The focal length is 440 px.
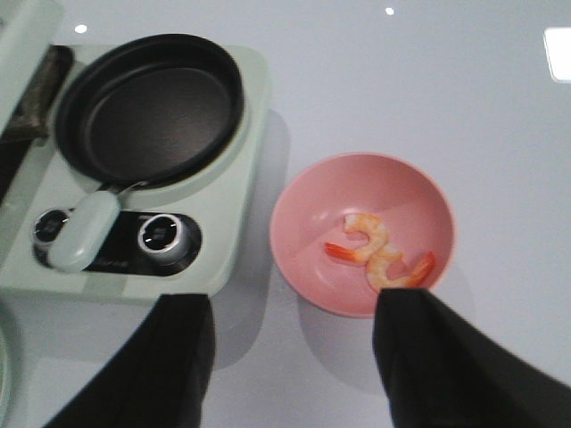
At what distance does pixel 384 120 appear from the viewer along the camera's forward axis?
439 millimetres

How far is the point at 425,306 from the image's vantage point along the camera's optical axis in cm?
9.7

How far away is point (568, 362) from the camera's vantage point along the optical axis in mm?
316

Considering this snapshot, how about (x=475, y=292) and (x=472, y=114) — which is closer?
(x=475, y=292)

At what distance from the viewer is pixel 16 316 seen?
0.381 meters

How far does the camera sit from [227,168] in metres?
0.360

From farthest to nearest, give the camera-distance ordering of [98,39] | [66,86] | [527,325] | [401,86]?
[98,39], [401,86], [66,86], [527,325]

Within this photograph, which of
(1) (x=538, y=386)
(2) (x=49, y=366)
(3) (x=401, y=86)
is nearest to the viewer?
(1) (x=538, y=386)

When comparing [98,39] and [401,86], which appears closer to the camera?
[401,86]

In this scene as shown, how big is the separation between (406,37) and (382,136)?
0.468ft

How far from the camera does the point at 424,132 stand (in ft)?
1.400

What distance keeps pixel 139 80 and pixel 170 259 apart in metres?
0.200

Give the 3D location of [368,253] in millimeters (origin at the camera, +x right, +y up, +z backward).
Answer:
(69, -40, -355)

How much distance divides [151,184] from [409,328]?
295 mm

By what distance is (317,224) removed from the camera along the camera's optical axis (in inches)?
14.58

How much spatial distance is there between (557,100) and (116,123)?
418 millimetres

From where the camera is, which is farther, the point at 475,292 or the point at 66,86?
the point at 66,86

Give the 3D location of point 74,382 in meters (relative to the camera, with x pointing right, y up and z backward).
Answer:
(-0.164, -0.140, -0.349)

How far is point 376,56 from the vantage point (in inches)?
19.05

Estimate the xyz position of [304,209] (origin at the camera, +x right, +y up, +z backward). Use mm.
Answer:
(18, -4, -359)

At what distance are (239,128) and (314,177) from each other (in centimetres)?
8.0

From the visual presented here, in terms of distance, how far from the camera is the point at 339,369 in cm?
33.1

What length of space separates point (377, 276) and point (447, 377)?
10.54 inches
